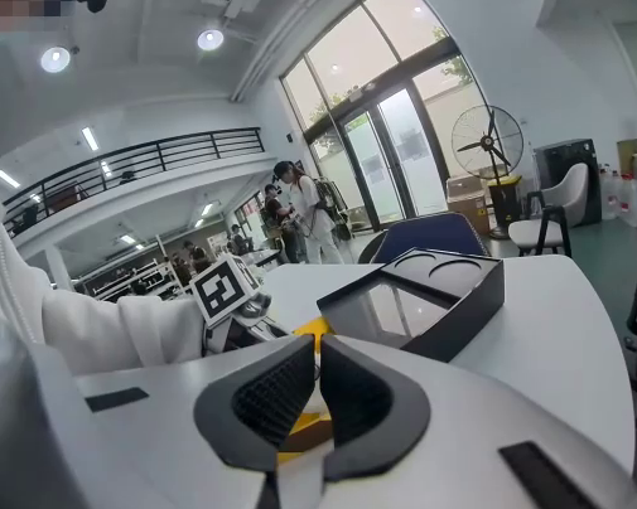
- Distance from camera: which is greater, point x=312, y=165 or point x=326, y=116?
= point x=312, y=165
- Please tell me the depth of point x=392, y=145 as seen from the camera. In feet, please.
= 9.7
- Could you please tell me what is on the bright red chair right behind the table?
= That chair is dark blue, not red.
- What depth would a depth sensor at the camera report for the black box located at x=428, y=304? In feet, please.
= 0.8
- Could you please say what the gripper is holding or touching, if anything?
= The black jaws are nearly closed in front of something yellow, but it isn't clear whether they are gripping anything.
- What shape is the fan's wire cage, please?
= The fan's wire cage is round.
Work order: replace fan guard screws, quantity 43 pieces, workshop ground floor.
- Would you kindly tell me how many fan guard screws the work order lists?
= 43 pieces
